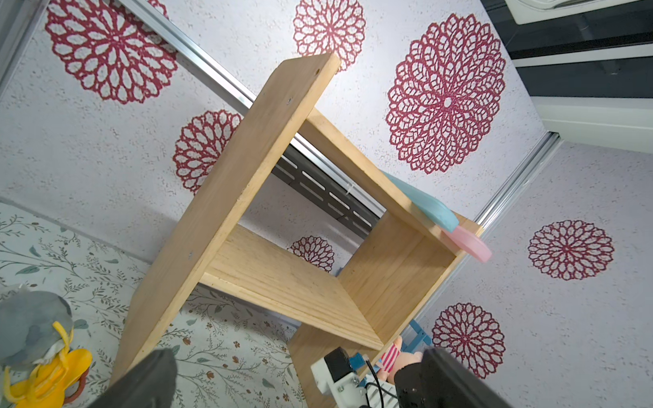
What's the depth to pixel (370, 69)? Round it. 65 centimeters or so.
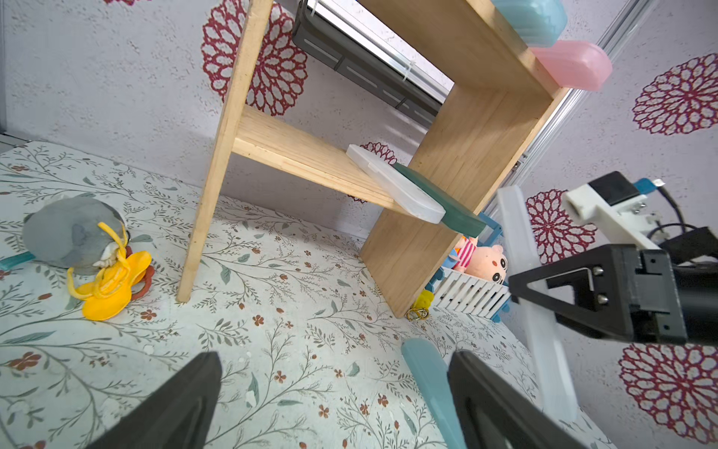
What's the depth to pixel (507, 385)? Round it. 7 centimeters or so.
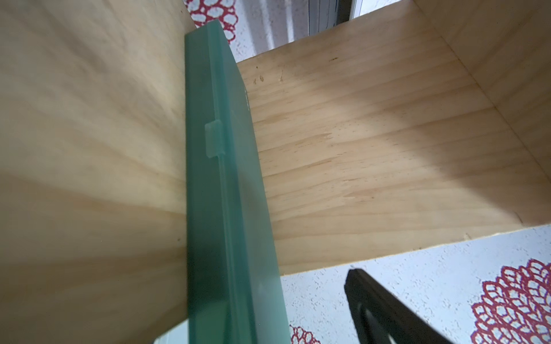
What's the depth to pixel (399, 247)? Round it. 12 centimeters or so.
